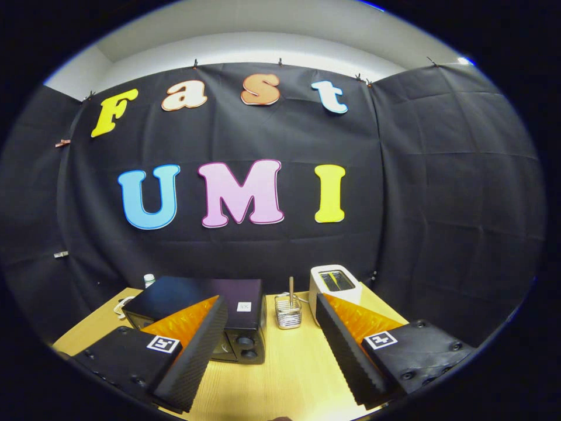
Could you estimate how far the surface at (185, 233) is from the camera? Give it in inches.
32.7 in, roughly.

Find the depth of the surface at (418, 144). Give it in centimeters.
Approximately 77.5 cm.

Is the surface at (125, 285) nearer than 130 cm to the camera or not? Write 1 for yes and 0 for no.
1

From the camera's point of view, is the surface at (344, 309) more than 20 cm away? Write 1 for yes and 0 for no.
0

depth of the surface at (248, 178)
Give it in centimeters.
Approximately 87.7 cm.

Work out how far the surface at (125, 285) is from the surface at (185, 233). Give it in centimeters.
Around 55.7 cm.

